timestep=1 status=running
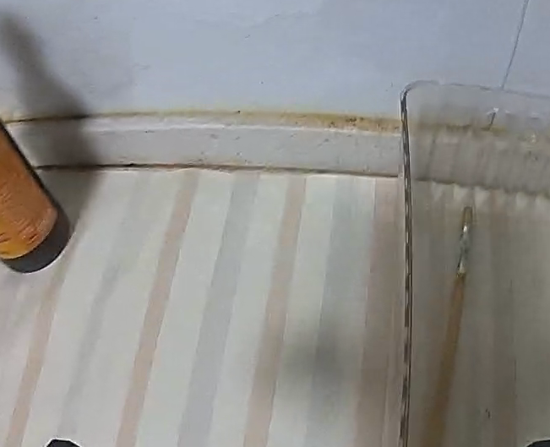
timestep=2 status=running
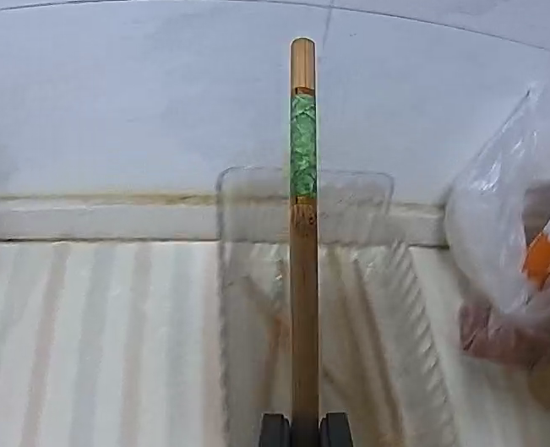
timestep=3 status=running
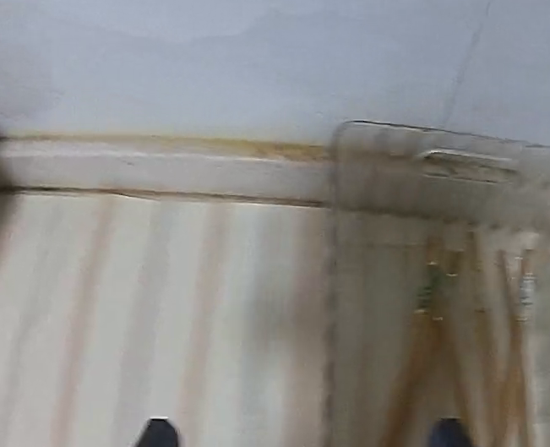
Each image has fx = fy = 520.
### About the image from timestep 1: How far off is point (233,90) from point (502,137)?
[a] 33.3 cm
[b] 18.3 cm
b

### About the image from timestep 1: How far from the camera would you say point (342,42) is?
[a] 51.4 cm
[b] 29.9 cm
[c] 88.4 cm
b

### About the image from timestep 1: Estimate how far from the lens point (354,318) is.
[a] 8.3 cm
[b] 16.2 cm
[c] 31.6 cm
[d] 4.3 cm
c

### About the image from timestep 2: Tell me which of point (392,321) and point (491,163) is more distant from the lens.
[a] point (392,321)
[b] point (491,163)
a

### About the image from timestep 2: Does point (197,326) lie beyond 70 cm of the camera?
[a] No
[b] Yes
a

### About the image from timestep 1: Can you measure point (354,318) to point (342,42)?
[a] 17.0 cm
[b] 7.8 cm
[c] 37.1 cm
a

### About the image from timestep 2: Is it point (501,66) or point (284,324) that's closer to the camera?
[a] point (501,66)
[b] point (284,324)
a

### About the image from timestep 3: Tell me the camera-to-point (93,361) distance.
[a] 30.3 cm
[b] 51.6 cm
a

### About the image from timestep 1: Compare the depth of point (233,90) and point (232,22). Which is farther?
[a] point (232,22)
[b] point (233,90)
b

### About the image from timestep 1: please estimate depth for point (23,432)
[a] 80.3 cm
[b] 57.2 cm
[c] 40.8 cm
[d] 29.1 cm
d

